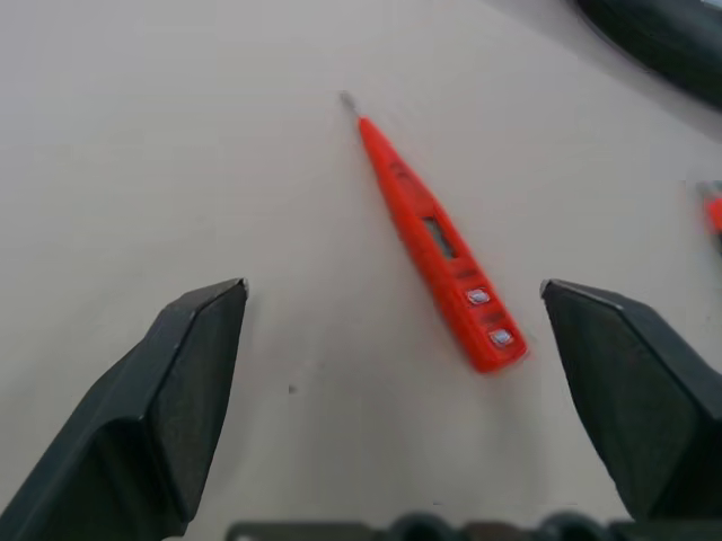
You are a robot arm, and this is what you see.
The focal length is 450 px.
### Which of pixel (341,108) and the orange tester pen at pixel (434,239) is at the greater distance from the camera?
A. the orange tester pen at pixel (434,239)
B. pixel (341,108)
B. pixel (341,108)

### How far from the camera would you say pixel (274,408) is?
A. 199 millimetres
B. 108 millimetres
B. 108 millimetres

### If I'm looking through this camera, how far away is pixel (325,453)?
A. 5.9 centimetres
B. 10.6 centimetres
B. 10.6 centimetres

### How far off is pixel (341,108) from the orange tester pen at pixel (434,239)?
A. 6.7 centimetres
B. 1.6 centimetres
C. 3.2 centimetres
A. 6.7 centimetres

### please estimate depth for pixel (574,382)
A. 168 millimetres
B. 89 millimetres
B. 89 millimetres

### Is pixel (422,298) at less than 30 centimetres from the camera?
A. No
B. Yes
B. Yes

